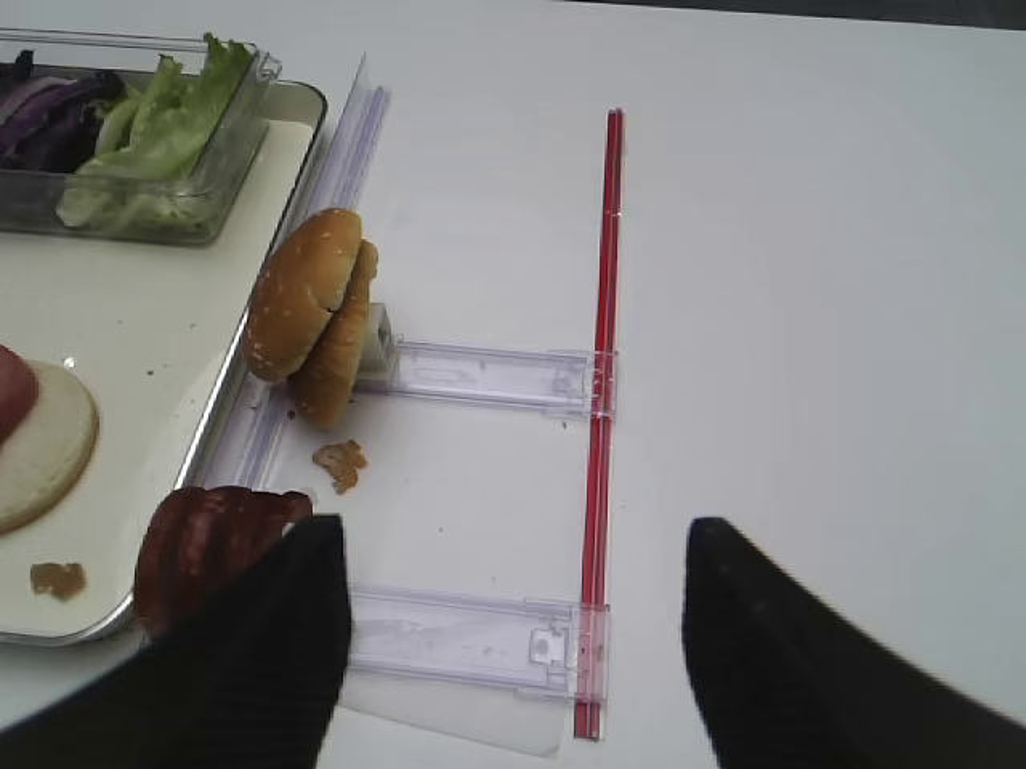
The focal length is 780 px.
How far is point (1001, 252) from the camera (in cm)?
45.8
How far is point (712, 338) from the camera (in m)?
0.420
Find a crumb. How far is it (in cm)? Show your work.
Location: (340, 457)
Endpoints: (329, 472), (362, 448)
Size in the image = sqrt((362 - 329)**2 + (472 - 448)**2) = 41 px
True size ~ 1.8 cm
Depth = focal length * true size / size in the image = 780 * 1.8 / 41 = 34.2 cm
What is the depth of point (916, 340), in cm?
42.0
